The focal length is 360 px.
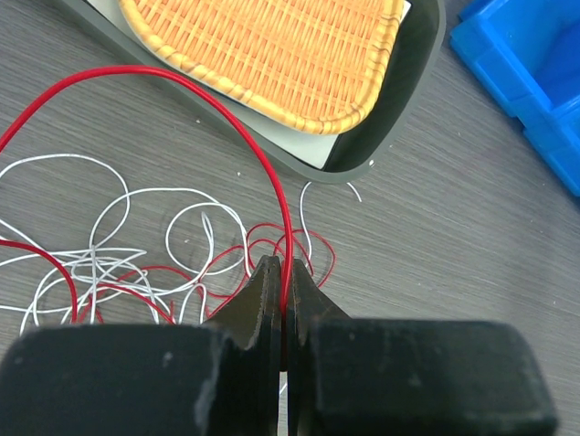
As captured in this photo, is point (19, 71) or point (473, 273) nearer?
point (19, 71)

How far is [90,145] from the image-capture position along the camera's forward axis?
10.67 inches

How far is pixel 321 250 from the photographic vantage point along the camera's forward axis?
1.099 ft

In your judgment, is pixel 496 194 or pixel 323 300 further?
pixel 496 194

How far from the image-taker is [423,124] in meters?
0.399

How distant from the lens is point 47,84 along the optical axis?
26.4 centimetres

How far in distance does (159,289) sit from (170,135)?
0.407ft

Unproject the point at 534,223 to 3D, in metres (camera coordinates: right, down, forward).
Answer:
(0.312, 0.007, 0.453)

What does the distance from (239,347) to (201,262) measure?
26.0 cm

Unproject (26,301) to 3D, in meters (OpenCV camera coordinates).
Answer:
(-0.182, 0.058, 0.245)

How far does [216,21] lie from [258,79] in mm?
50

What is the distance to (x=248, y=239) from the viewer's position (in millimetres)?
310

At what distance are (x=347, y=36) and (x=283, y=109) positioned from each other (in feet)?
0.328

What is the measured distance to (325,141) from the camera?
0.303m

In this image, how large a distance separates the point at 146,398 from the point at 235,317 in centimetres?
5.4

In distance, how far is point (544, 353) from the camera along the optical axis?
435mm

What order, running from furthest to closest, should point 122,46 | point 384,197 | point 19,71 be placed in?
1. point 384,197
2. point 19,71
3. point 122,46

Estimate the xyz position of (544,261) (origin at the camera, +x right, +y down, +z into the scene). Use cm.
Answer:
(32.6, 5.6, 45.3)

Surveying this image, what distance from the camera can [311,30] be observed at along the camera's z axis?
0.282m

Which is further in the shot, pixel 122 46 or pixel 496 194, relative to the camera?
pixel 496 194

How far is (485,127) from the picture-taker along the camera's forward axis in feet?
1.430

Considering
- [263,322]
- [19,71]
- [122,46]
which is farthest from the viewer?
[19,71]

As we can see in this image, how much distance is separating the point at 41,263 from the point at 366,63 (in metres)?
0.285
